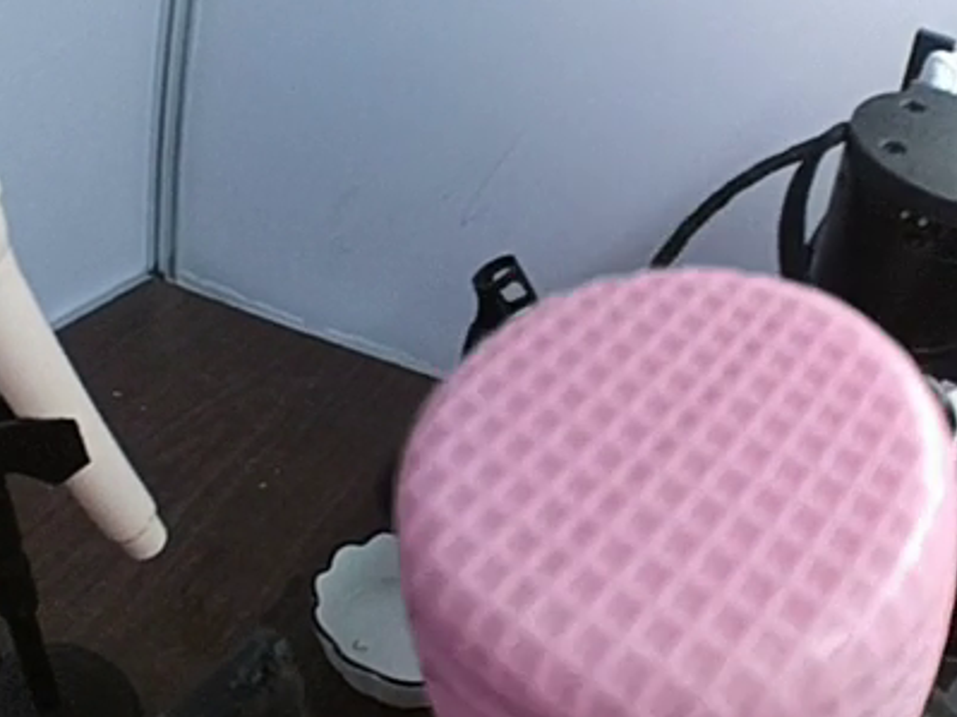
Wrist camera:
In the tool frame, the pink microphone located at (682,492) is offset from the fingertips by 7 millimeters to the right, 54 millimeters up and 25 millimeters back.
